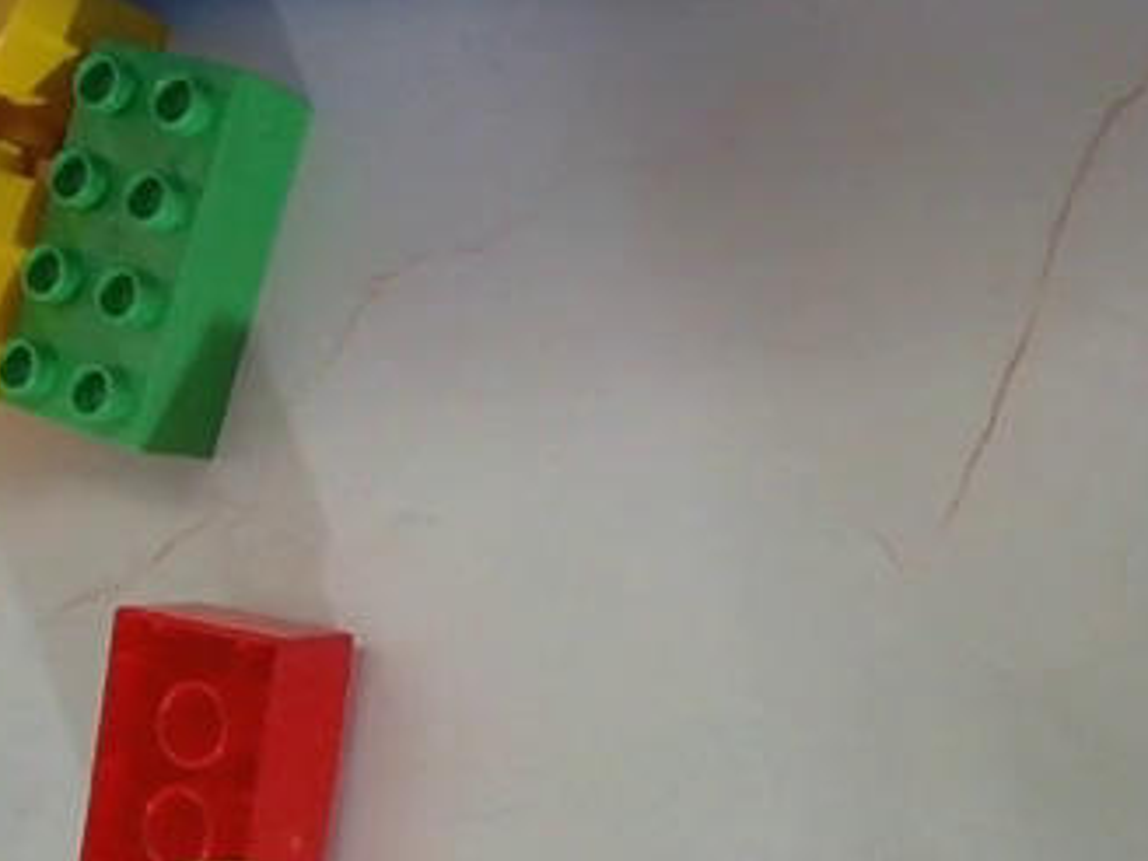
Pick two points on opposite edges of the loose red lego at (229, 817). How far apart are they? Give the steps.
Physical span: about 3.7 cm
Endpoints: (89, 798), (332, 831)
Apparent span = sqrt((332 - 89)^2 + (831 - 798)^2) = 245 px
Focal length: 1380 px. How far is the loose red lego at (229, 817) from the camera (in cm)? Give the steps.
Distance from the camera = focal length * physical span / apparent span = 1380 * 3.7 / 245 = 20.8 cm
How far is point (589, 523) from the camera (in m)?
0.214
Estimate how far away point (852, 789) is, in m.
0.199
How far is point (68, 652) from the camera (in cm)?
24.4
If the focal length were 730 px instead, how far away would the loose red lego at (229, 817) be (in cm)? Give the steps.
Distance from the camera = focal length * physical span / apparent span = 730 * 3.7 / 245 = 11.0 cm
